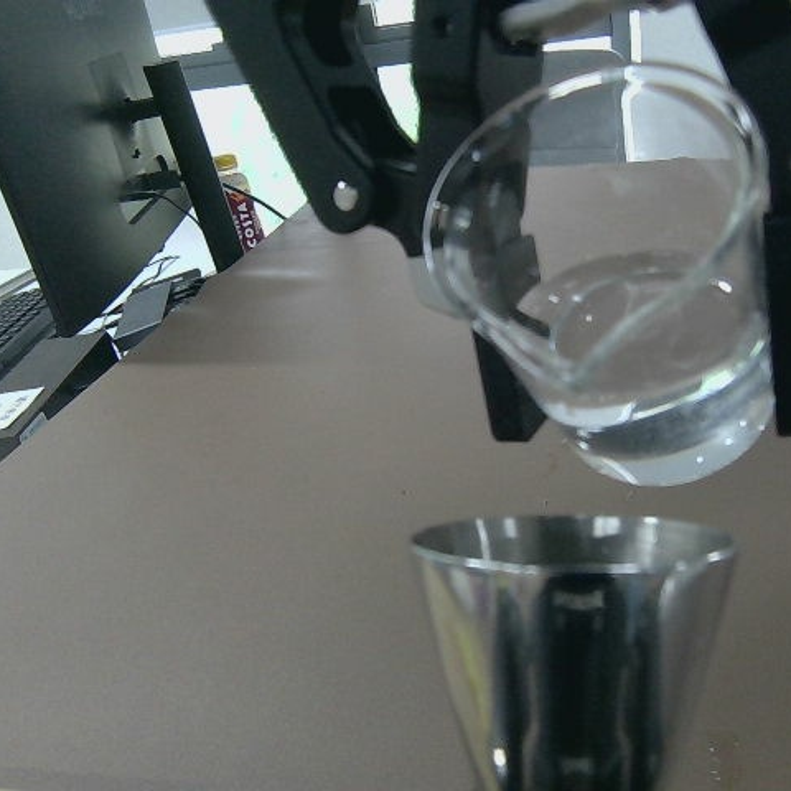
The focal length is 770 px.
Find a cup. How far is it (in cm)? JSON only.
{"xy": [603, 259], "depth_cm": 12.8}
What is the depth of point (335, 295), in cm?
81.5
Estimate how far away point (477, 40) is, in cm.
13.0
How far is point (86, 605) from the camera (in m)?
0.45
